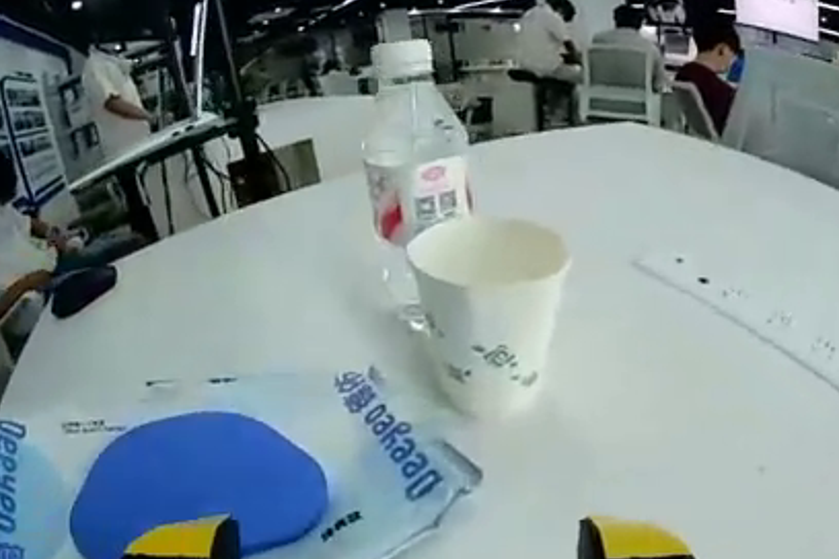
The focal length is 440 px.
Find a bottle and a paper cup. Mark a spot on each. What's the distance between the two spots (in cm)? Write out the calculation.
Bottle: at (414, 146), depth ≈ 22.2 cm
Paper cup: at (488, 272), depth ≈ 22.4 cm
Offset in the image plane ≈ 7.9 cm
Depth offset = 22.4 − 22.2 = 0.2 cm
Total distance = √(offset in the image plane² + depth offset²) = √(7.9² + 0.2²) = 7.9 cm
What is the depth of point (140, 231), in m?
1.83
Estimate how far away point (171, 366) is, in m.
0.30
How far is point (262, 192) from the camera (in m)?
0.85
